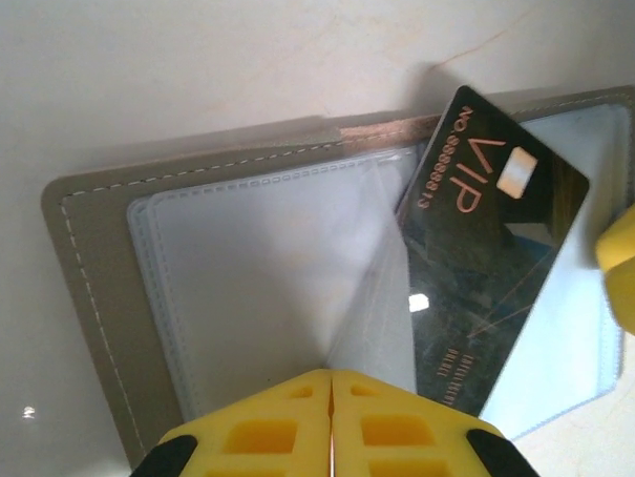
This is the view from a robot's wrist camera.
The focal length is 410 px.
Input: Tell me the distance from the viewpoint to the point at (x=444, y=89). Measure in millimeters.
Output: The point at (x=444, y=89) sits about 101 mm away.
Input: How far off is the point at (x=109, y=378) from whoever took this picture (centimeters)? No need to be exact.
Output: That's 9 cm.
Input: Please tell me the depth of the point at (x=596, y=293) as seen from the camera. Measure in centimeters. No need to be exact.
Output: Around 14 cm.
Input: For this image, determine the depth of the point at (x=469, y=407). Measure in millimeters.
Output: Around 114 mm.
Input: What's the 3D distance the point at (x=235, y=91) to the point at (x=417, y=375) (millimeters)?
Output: Around 81 mm, point to point.
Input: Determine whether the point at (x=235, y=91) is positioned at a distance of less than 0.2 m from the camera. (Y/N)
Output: Y
